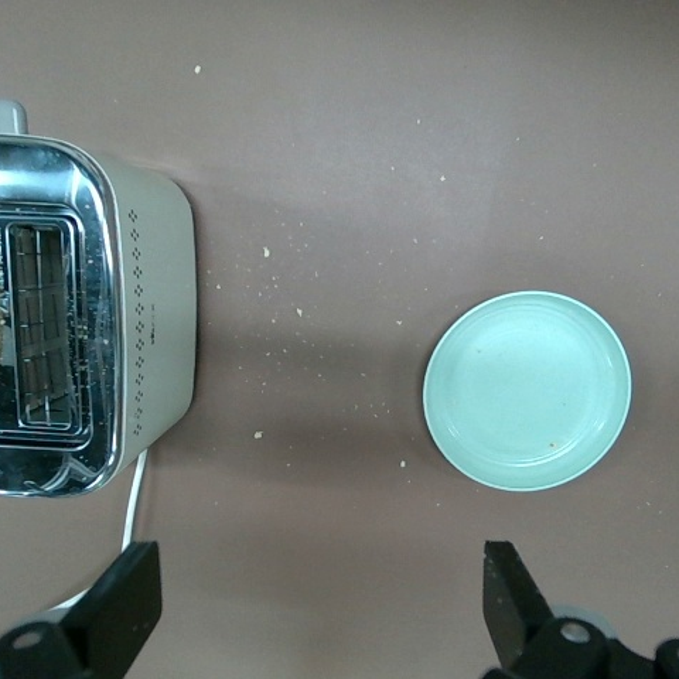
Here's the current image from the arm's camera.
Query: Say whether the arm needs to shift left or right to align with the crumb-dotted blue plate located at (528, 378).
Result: right
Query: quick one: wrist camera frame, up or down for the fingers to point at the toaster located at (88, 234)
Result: up
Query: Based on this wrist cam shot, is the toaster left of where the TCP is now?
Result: yes
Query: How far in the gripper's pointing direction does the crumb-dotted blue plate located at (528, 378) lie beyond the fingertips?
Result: around 37.8 cm
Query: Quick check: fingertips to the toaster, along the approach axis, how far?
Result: around 19.8 cm
